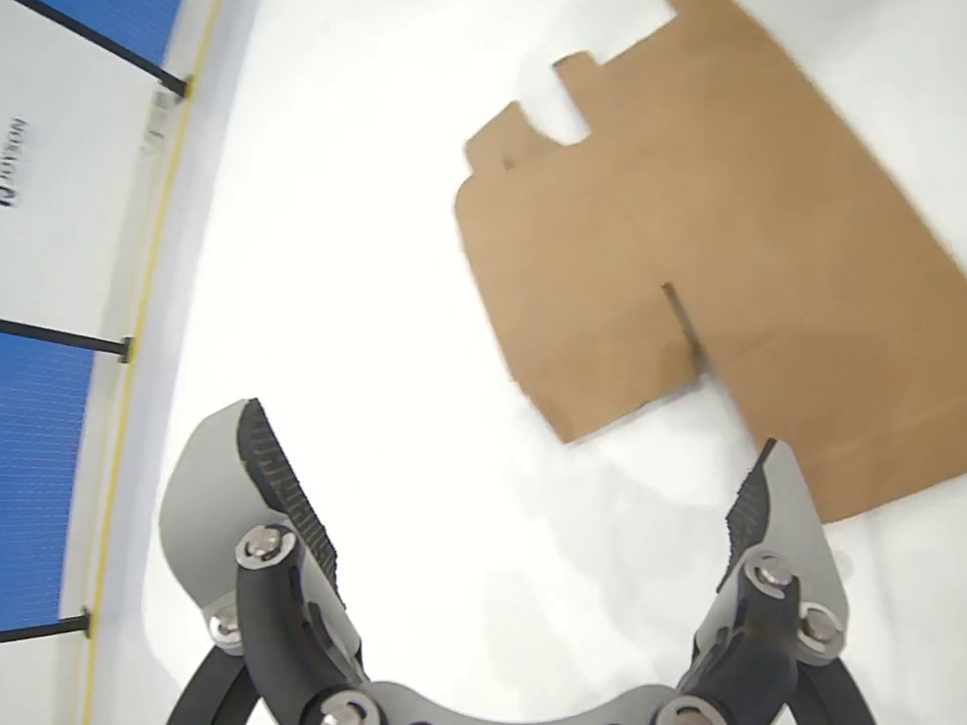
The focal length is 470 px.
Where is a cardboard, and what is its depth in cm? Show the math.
Pixel: (719, 215)
Edges: (558, 433), (890, 180)
Span in pixels = sqrt((890 - 558)^2 + (433 - 180)^2) = 417 px
True span: about 15.2 cm
Distance from the camera = focal length * true span / span in pixels = 470 * 15.2 / 417 = 17.1 cm
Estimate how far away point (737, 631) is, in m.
0.07
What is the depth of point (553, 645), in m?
0.20
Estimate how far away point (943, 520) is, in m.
0.14
